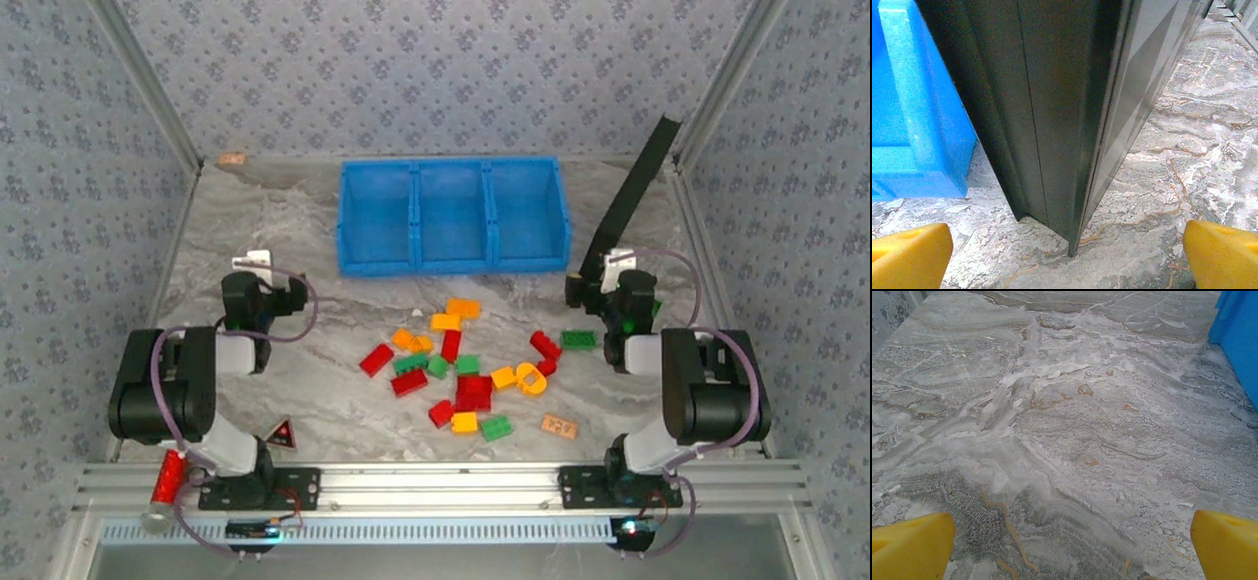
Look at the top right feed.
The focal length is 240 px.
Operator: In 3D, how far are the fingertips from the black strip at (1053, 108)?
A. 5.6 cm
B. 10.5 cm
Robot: A
